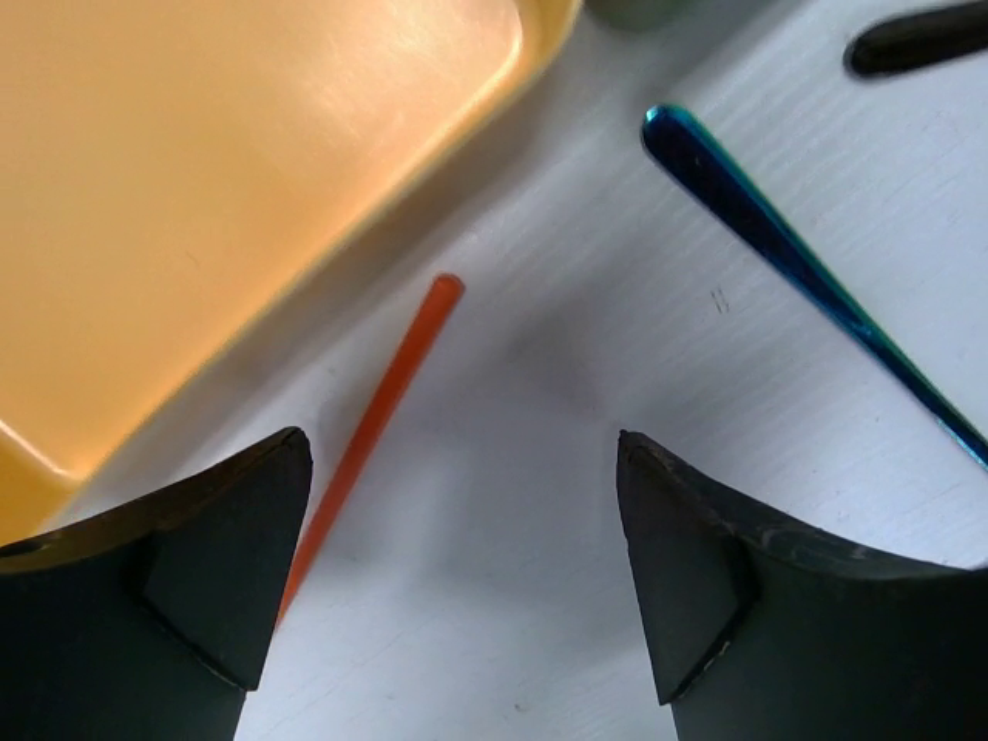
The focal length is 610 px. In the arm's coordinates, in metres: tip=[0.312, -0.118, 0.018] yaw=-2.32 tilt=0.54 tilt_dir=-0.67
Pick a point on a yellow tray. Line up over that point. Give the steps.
Yellow tray: pixel (201, 147)
Going straight down, the gripper lands at: (464, 426)
Error right in the image ≈ -0.059 m
Error up in the image ≈ 0.069 m
Image right, in the arm's axes = (cos(yaw), sin(yaw)) = (cos(-2.32), sin(-2.32)) = (-0.681, -0.732)
Image up, in the arm's axes = (-sin(yaw), cos(yaw)) = (0.732, -0.681)
Move = error right × image right + error up × image up = -0.059 × (-0.681, -0.732) + 0.069 × (0.732, -0.681) = (0.091, -0.004) m
Target = tip + move = (0.312, -0.118) + (0.091, -0.004) = (0.403, -0.122) m
Length of the move = √(0.091² + (-0.004)²) = 0.091 m
Already lined up (within 0.02 m)? 0.091 ≥ 0.02, so no
